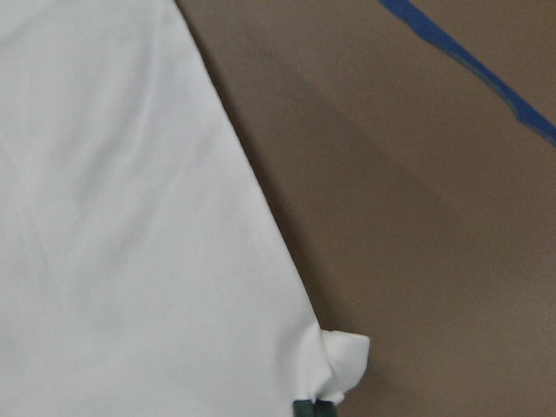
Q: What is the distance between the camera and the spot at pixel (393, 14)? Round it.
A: 21cm
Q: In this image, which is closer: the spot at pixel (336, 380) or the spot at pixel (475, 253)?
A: the spot at pixel (336, 380)
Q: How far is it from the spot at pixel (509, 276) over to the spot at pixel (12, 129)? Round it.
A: 29cm
